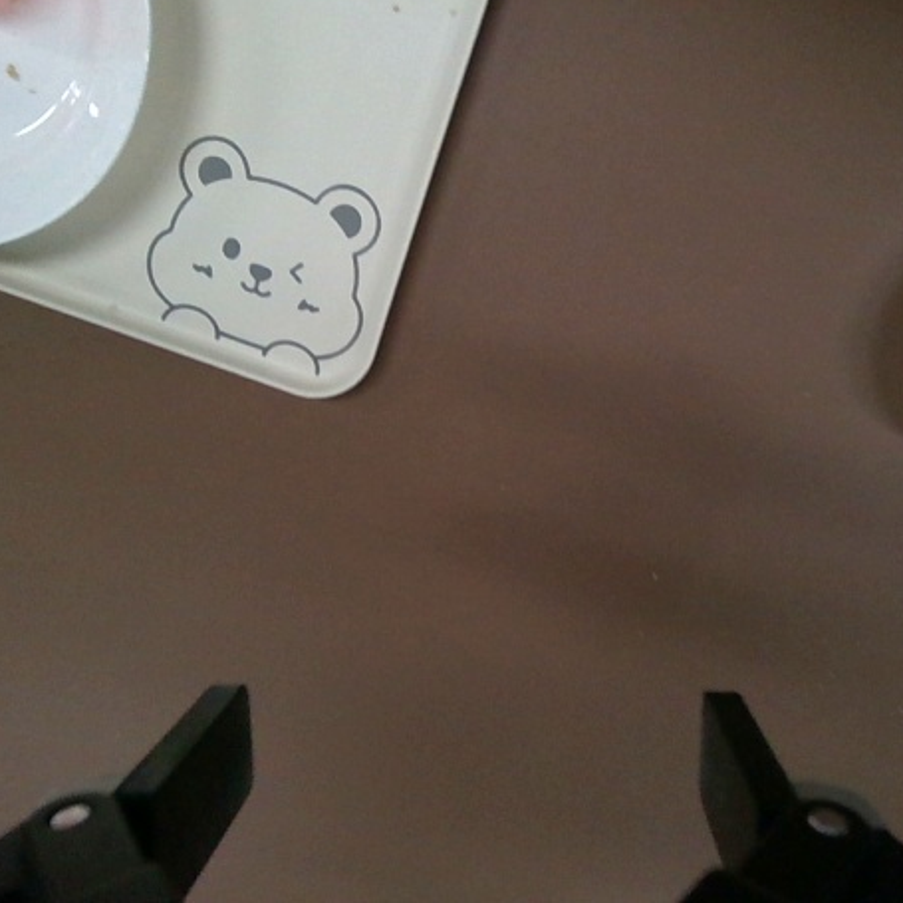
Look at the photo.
I need the offset from my fingertips to the plate at (22, 74) along my own left/right, up/down and forward/back axes. I need it in cm. Roughly is fine.
24 left, 21 up, 24 forward
